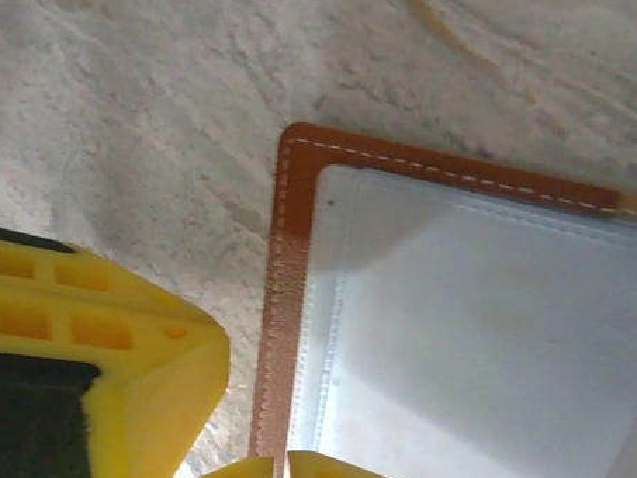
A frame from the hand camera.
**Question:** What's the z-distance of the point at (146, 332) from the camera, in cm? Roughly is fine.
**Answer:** approximately 9cm

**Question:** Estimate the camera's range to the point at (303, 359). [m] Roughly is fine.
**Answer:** approximately 0.12m

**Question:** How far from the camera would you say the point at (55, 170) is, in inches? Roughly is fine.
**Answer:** approximately 6in

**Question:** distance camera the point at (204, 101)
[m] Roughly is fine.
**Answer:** approximately 0.12m

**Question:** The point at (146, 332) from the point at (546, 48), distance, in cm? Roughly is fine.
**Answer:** approximately 8cm

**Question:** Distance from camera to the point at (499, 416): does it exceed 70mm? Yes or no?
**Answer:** yes

